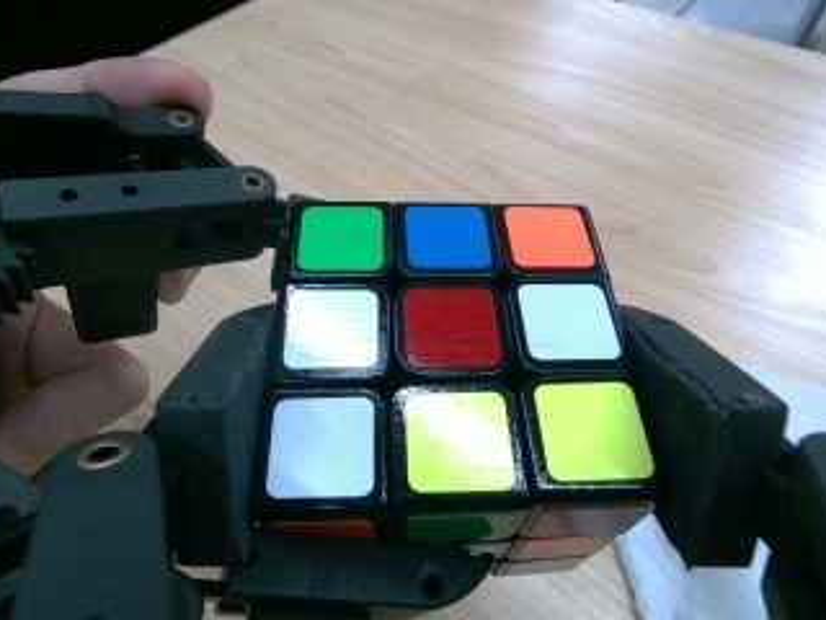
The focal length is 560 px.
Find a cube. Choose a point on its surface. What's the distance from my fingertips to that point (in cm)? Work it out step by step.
Where the fingertips would meet: at (440, 342), depth ≈ 11.2 cm
Cube: at (450, 321), depth ≈ 8.5 cm
Forward = object depth - fingertip depth = 8.5 - 11.2 = -2.7 cm
Right of the fingertips ≈ -0.1 cm
Down from the fingertips ≈ -0.5 cm
Total distance = √(forward² + right² + down²) = √((-2.7)² + (-0.1)² + (-0.5)²) = 2.7 cm
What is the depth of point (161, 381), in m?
0.241
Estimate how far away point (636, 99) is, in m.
0.364
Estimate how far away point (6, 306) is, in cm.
9.9
